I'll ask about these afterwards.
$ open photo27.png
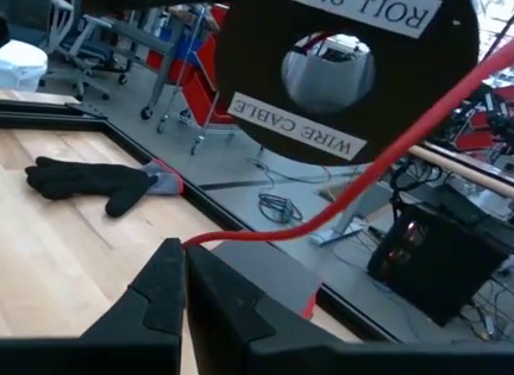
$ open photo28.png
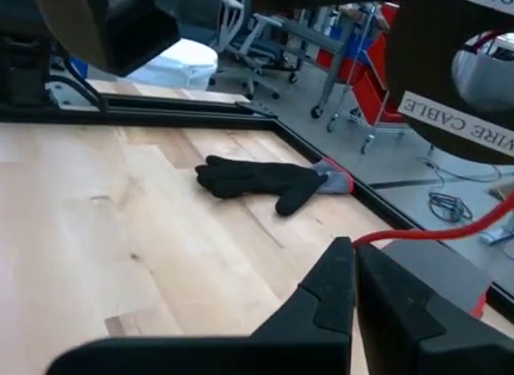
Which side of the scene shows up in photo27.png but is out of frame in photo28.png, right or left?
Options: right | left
right
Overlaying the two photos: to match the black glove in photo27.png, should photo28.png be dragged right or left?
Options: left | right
left
